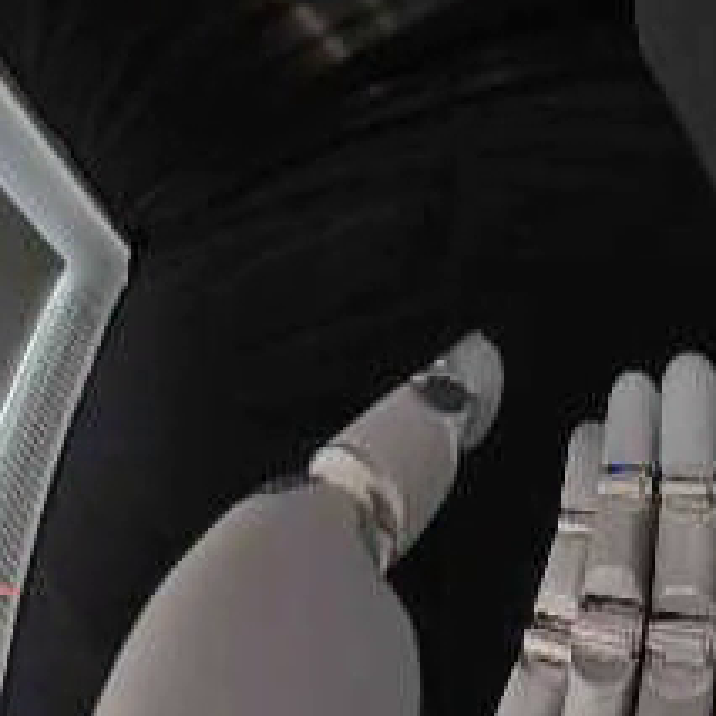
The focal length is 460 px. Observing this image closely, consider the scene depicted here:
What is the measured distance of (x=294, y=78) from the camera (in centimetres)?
138.4

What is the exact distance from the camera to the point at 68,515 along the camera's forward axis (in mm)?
1413

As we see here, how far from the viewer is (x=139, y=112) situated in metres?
1.597

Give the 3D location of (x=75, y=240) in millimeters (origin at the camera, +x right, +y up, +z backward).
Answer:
(-1231, 472, -1893)

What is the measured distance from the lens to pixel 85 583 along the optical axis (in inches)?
45.59

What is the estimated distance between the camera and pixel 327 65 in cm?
132.8

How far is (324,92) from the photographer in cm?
139.3

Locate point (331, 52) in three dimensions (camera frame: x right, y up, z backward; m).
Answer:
(-0.101, 0.712, -1.292)

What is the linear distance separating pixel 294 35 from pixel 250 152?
1.377 ft

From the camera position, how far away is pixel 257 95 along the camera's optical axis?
1454mm

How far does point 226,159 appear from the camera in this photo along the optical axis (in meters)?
1.668

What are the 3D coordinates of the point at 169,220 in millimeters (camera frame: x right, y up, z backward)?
(-812, 502, -1968)

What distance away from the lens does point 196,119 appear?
1.570m

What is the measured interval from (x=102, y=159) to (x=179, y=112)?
1.600 ft
